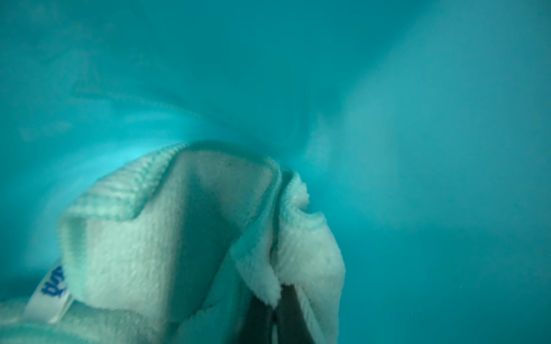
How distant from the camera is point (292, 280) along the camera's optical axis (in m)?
0.08

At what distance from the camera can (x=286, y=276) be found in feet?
0.26

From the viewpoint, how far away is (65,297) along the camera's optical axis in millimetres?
85

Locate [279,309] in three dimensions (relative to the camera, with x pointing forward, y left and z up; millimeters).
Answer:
(69, -2, -47)

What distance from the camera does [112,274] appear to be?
0.07 metres

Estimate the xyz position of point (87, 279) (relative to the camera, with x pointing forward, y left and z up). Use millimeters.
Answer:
(74, 71, -40)

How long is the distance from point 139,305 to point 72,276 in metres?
0.03

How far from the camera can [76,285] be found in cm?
7.4

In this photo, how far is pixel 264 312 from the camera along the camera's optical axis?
0.215 feet

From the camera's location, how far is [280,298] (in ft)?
0.24

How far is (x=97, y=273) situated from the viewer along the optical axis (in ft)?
0.24

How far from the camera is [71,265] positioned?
73 mm

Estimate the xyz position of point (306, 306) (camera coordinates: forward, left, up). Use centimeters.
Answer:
(7.4, -1.3, -4.9)
